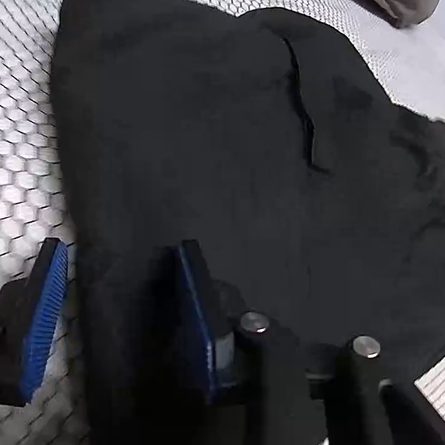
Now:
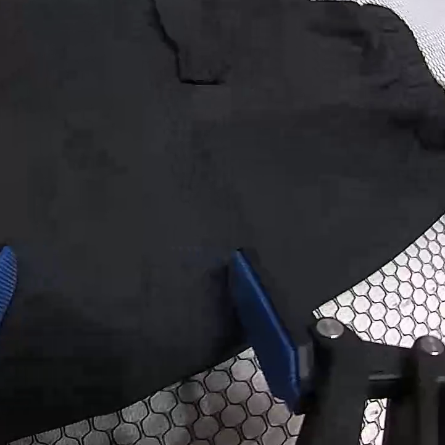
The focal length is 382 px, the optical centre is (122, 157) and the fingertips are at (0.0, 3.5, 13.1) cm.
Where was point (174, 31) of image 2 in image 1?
[311, 109]
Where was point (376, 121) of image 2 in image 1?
[421, 231]
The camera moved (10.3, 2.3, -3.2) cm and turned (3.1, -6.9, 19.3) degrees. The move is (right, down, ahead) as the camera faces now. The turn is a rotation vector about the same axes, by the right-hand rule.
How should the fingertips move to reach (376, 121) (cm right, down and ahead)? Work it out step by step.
In image 1: (421, 231)
Lens distortion: too large to triangulate
Depth by eye ≈ 21.5 cm
Right of the camera ≈ 17.1 cm
Down from the camera ≈ -2.4 cm
From the fingertips = (right, down, depth) − fingertips = (17.1, -2.4, 21.5) − (0.0, 3.5, 13.1) = (17.1, -5.9, 8.4) cm
Is that point where the fingertips would close? no
